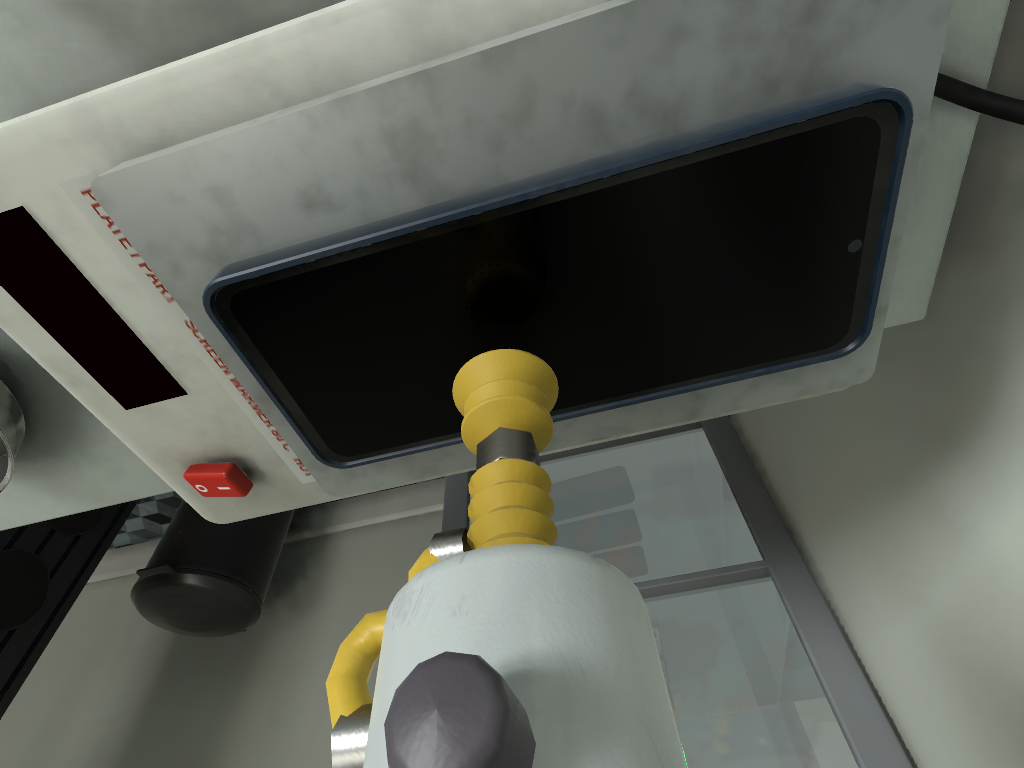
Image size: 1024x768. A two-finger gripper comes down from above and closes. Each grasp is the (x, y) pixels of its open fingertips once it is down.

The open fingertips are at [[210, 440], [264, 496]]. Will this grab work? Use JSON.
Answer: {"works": true}

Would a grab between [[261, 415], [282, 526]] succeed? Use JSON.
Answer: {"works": false, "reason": "slips"}

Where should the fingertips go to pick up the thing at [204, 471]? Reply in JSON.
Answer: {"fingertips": [[189, 442], [247, 503]]}

